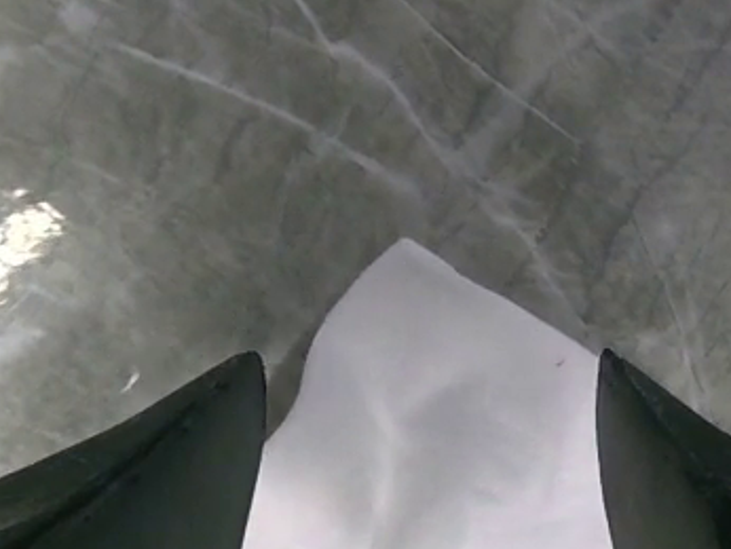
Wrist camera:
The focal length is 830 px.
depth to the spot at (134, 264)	15.3 cm
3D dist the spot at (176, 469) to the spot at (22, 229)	6.4 cm
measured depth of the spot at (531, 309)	16.6 cm
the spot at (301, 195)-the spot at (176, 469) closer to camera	the spot at (176, 469)
